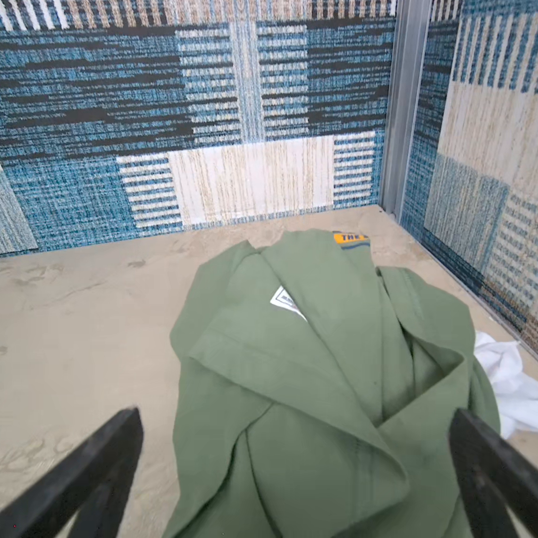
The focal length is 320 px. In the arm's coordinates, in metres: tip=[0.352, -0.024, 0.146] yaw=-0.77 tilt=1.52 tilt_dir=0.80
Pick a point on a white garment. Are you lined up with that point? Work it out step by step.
White garment: pixel (534, 402)
Where the gripper would land if lowered vertically: below the picture
Offset right in the picture ≈ 0.163 m
Offset up in the picture ≈ 0.084 m
Picture right, in the arm's axes = (cos(yaw), sin(yaw)) = (cos(-0.77), sin(-0.77)) = (0.718, -0.696)
Picture up, in the arm's axes = (-sin(yaw), cos(yaw)) = (0.696, 0.718)
Move = offset right * picture right + offset up * picture up = 0.163 * (0.718, -0.696) + 0.084 * (0.696, 0.718) = (0.175, -0.053) m
New position = tip + move = (0.352, -0.024) + (0.175, -0.053) = (0.527, -0.077) m
Distance to move = sqrt(0.175^2 + (-0.053)^2) = 0.183 m
Lined up (within 0.02 m)? 0.183 >= 0.02, so no
